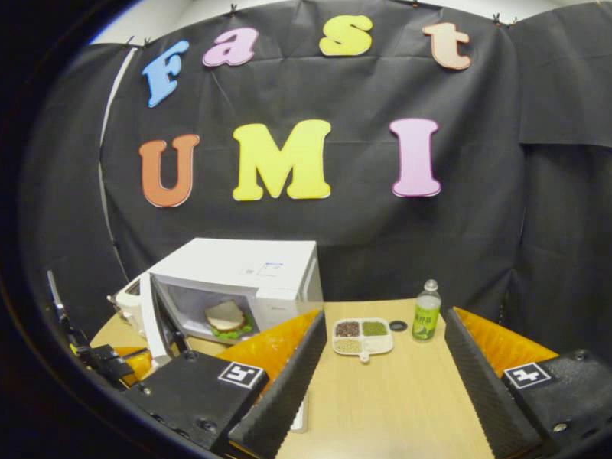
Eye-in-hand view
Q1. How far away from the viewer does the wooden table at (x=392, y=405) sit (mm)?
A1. 369

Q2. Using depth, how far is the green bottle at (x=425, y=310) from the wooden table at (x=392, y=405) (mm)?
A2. 276

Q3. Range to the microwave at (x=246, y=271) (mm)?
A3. 569

